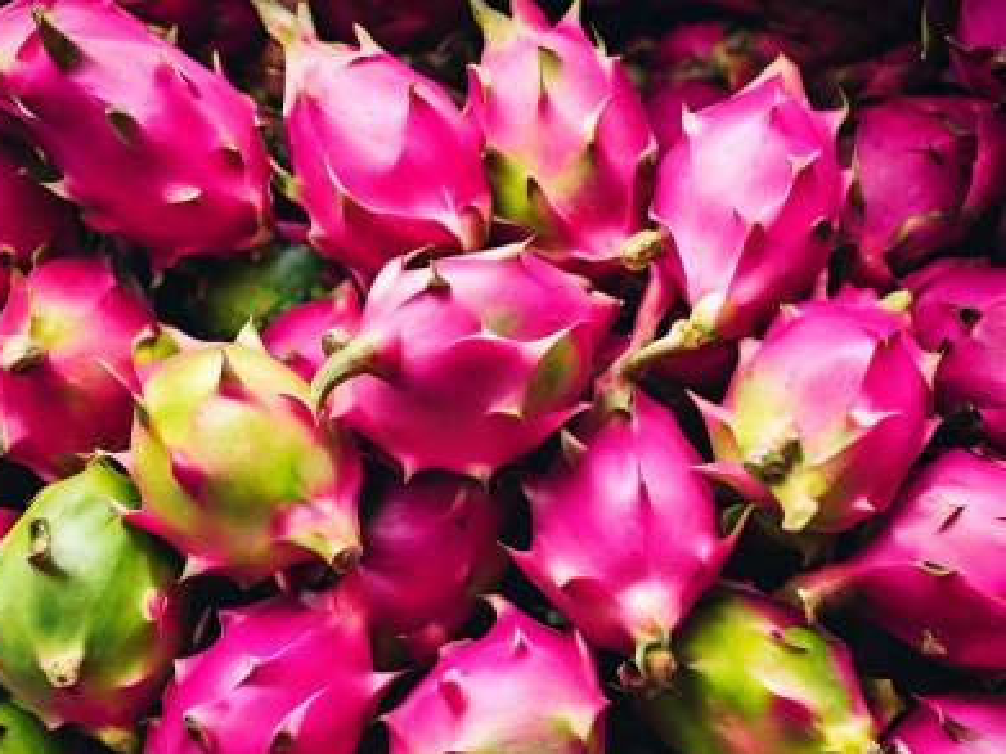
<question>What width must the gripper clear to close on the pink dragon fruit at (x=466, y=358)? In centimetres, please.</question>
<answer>7.0</answer>
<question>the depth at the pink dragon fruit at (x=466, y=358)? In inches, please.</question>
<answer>27.7</answer>
